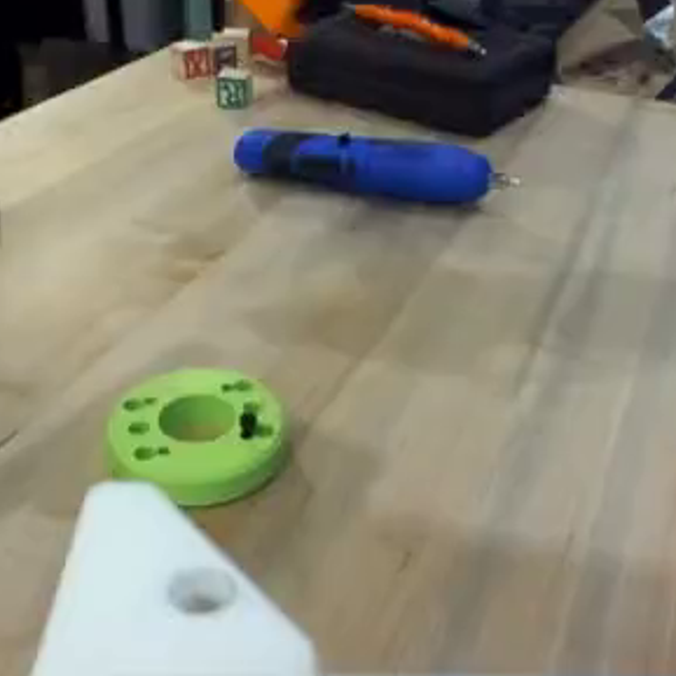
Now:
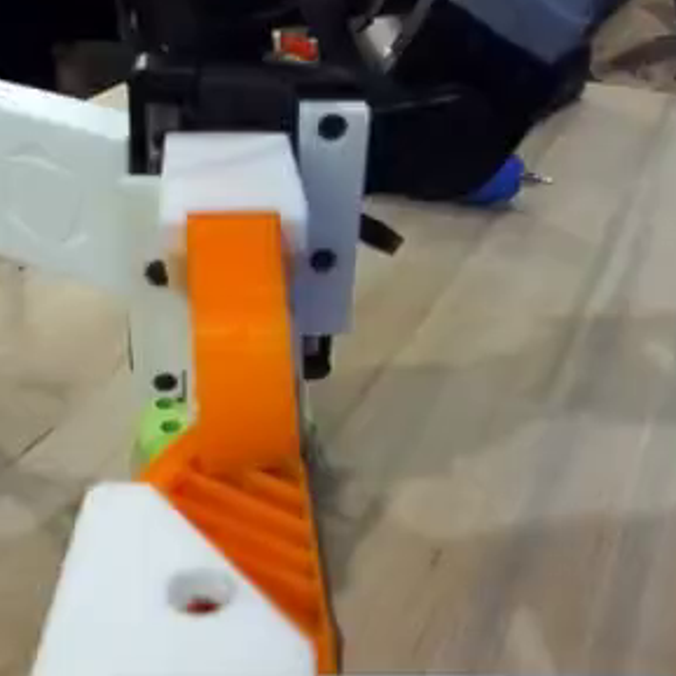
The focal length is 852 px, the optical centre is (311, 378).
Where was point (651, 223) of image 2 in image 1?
[617, 225]
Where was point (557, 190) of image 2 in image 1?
[525, 191]
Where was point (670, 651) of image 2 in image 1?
[640, 648]
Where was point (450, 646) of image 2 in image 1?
[423, 647]
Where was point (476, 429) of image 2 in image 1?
[447, 429]
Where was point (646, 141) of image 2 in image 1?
[612, 144]
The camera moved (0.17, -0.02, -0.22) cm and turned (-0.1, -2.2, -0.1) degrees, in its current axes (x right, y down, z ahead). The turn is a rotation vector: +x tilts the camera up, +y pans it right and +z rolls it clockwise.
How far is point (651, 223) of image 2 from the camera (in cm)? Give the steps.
Match in image 1: (617, 225)
Lens distortion: small
With the camera's turn undone = (617, 225) rotated by (0.1, 2.2, 0.1) degrees = (655, 222)
Shift in x = 655 - 651 = 4 px, too small to triangulate
Estimated depth ≈ 63.9 cm
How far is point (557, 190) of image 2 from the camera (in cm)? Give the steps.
Match in image 1: (525, 191)
Lens distortion: small
With the camera's turn undone = (525, 191) rotated by (0.1, 2.2, 0.1) degrees = (561, 188)
Shift in x = 561 - 557 = 4 px, too small to triangulate
Estimated depth ≈ 68.8 cm
